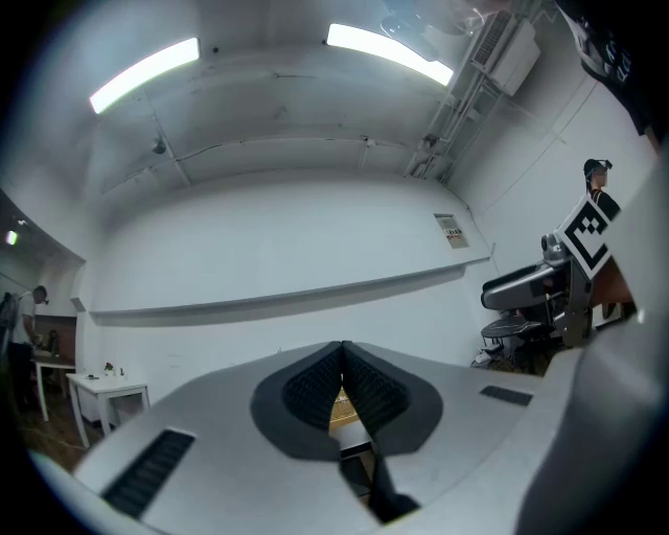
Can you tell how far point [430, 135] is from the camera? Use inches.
62.2 inches.
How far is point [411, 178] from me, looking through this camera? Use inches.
87.6 inches.
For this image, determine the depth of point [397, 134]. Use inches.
64.9 inches.
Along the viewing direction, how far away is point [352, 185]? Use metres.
1.884 metres.
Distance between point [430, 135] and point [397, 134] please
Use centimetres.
46.2 centimetres.
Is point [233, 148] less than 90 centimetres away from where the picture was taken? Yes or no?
No.
